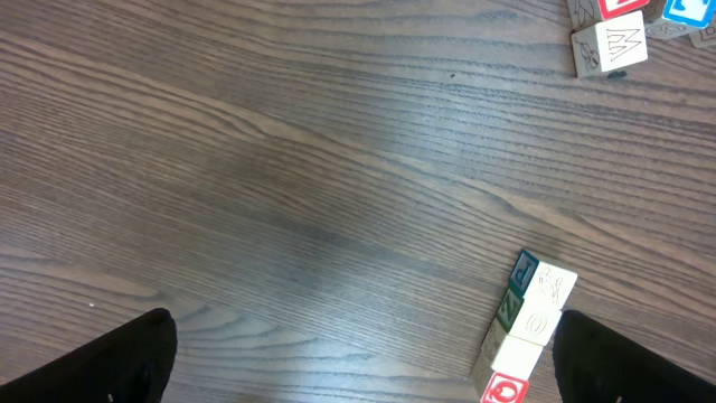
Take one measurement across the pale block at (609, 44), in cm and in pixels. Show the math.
Real size ≈ 3.1 cm
Edges: (602, 21), (617, 68)
Apparent size = √((617 - 602)² + (68 - 21)²) = 49 px
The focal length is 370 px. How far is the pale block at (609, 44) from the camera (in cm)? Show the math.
Distance from the camera = focal length · real size / apparent size = 370 · 3.1 / 49 = 23.4 cm
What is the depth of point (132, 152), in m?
0.274
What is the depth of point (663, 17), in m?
0.223
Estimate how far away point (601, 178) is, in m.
0.273
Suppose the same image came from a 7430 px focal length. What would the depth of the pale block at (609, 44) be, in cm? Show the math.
Distance from the camera = focal length · real size / apparent size = 7430 · 3.1 / 49 = 470.1 cm
